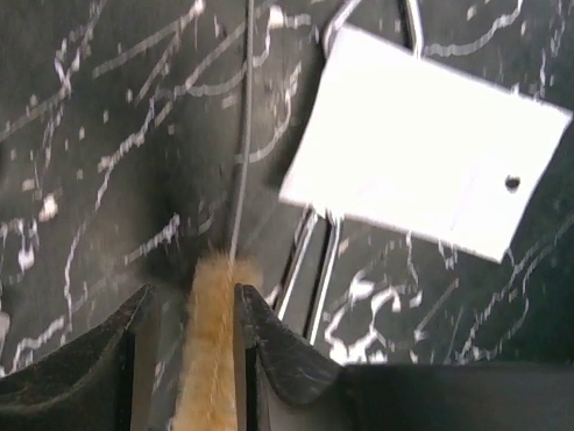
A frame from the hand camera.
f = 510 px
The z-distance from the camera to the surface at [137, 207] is 0.18 m.
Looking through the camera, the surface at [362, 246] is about 0.20 m away.
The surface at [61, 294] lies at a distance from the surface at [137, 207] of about 0.05 m.
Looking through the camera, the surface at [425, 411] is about 0.03 m away.
